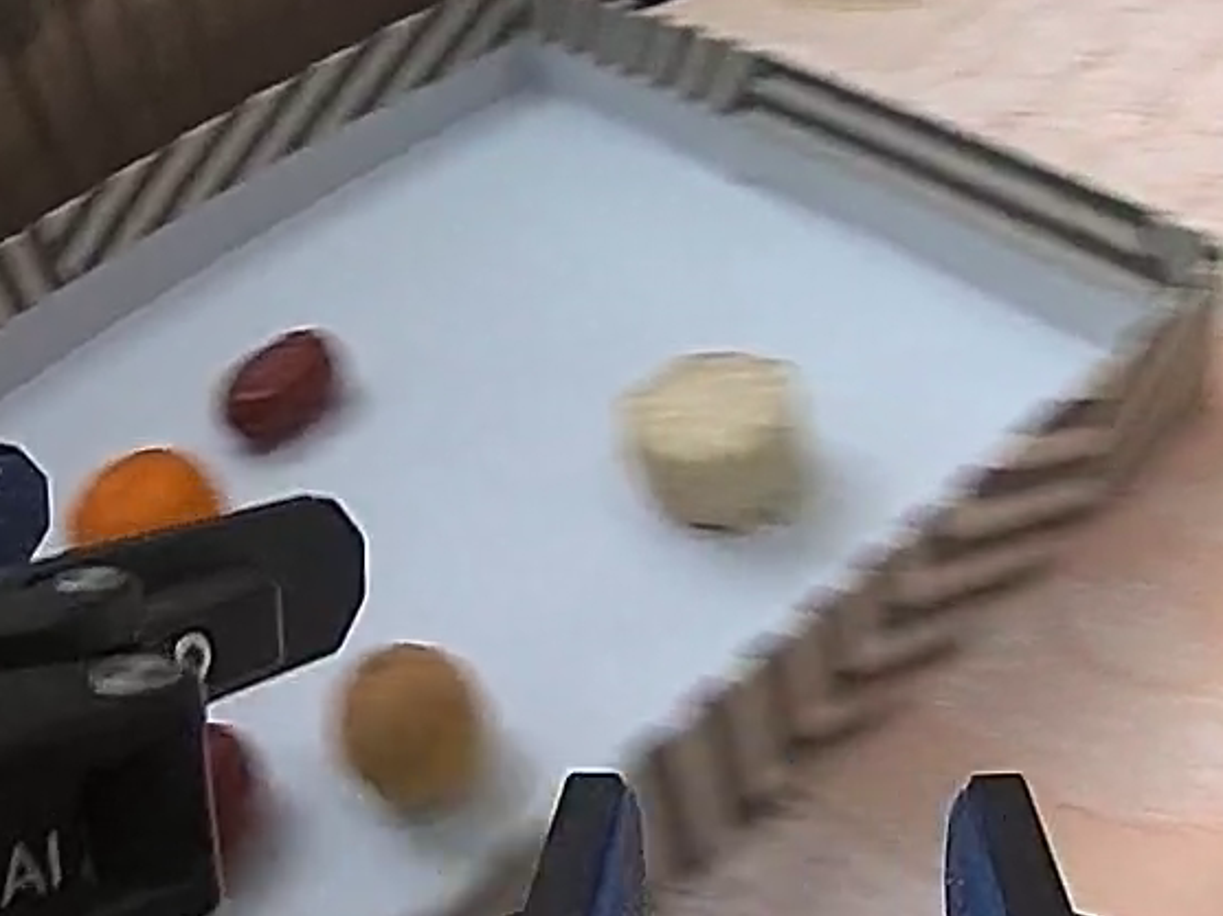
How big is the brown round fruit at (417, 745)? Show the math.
Actual size ≈ 2.5 cm
Edge pixels: (385, 648), (438, 808)
Size in pixels = √((438 - 385)² + (808 - 648)²) = 169 px
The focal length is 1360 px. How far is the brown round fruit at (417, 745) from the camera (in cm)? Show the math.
Depth = focal length · actual size / size in pixels = 1360 · 2.5 / 169 = 20.1 cm
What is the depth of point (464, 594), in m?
0.235
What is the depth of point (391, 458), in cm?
26.4
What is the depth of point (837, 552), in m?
0.233
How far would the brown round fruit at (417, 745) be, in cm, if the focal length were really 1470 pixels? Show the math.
Depth = focal length · actual size / size in pixels = 1470 · 2.5 / 169 = 21.7 cm
